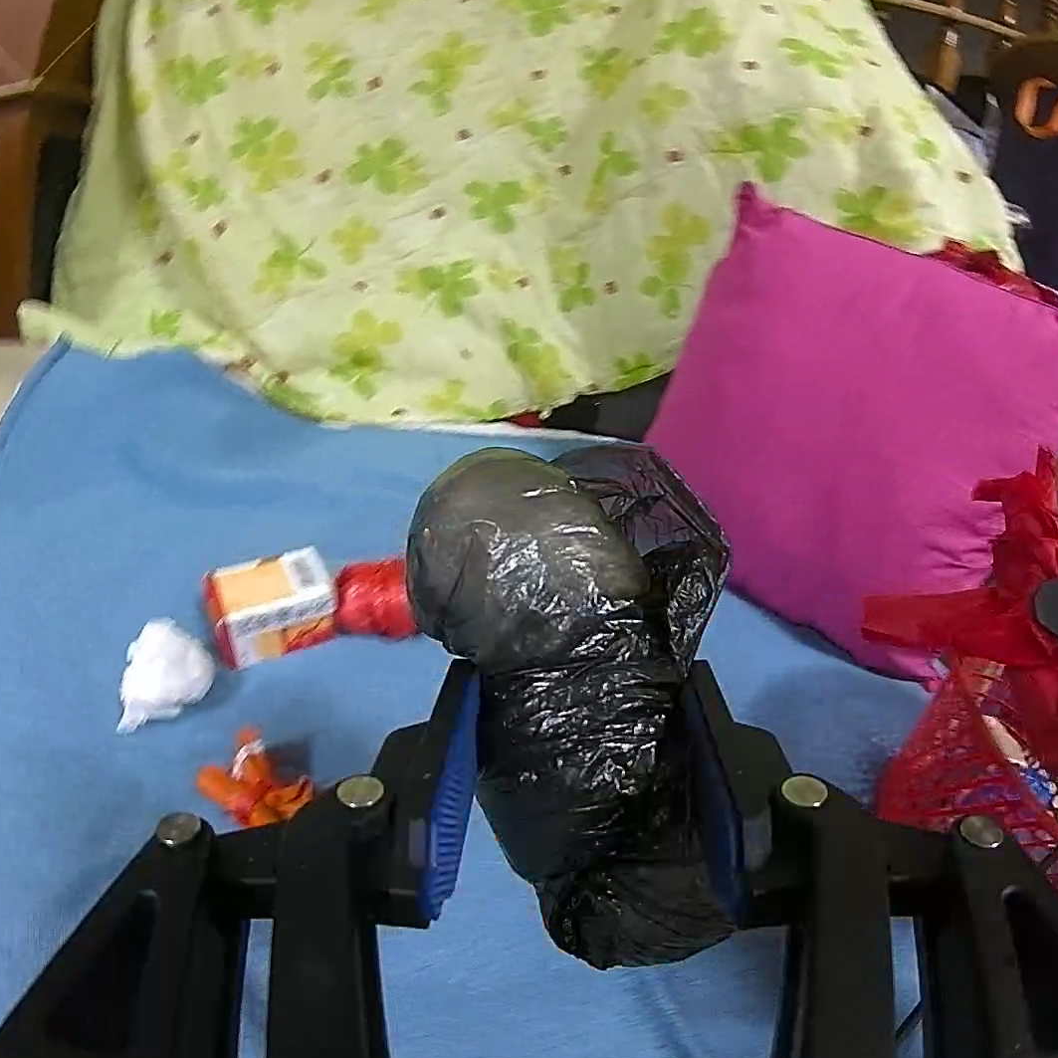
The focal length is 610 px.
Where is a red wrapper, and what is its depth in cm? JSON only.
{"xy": [375, 598], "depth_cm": 39.3}
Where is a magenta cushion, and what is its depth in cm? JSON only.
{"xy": [864, 444], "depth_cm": 45.2}
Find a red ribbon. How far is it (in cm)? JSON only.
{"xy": [1021, 604], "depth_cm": 17.6}
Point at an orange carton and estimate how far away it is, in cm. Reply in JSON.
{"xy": [271, 604], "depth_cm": 35.2}
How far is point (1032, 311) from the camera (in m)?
0.386
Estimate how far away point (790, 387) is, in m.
0.488
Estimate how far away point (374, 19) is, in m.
0.699
